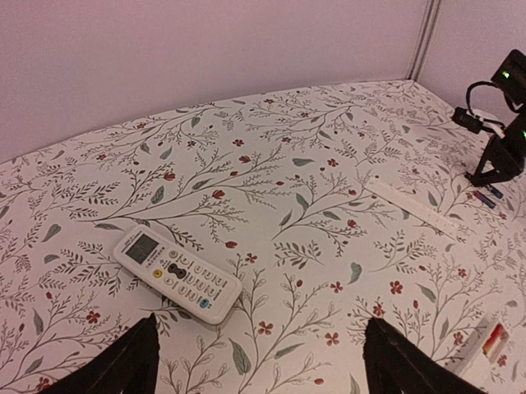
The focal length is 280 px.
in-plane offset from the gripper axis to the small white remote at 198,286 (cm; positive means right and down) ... -5.5, 8.7
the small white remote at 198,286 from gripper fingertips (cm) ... 15.2
